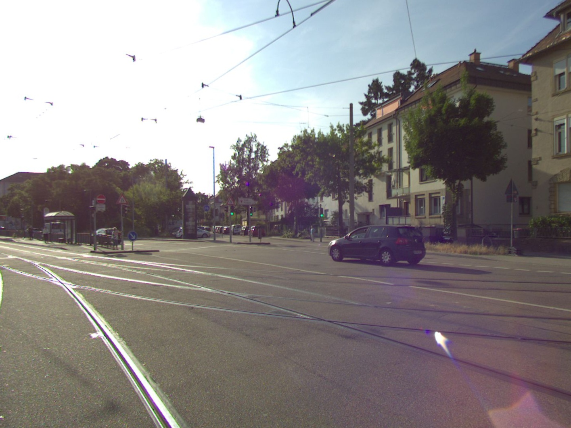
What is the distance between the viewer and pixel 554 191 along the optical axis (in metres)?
25.5

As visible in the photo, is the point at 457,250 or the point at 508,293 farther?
the point at 457,250

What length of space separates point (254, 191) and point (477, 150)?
173 feet

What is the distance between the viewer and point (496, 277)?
33.8 ft

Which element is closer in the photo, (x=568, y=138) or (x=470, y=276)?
(x=470, y=276)

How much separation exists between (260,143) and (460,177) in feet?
169

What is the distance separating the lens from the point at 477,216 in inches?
1297

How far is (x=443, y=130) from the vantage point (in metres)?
19.2

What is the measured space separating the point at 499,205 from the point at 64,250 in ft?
109

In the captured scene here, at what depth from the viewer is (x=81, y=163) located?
80.3 metres

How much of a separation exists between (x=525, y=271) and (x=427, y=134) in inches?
388

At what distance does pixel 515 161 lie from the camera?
113 feet

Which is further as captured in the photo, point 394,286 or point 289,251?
point 289,251

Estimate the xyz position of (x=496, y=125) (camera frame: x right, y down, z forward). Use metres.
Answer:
(10.49, -4.28, 19.92)

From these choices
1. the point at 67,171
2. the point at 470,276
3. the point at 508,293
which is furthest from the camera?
the point at 67,171

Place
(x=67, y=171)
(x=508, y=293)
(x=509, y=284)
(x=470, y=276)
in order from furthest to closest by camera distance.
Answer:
1. (x=67, y=171)
2. (x=470, y=276)
3. (x=509, y=284)
4. (x=508, y=293)

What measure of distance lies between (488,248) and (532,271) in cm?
790

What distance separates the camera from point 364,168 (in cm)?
3360

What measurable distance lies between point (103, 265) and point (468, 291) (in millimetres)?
13255

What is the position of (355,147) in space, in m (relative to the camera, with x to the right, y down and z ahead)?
(6.38, -5.86, 36.54)

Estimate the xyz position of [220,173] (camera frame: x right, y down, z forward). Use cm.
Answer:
(-1074, -664, 6762)

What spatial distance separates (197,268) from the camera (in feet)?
45.4

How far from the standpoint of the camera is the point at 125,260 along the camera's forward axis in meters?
17.9
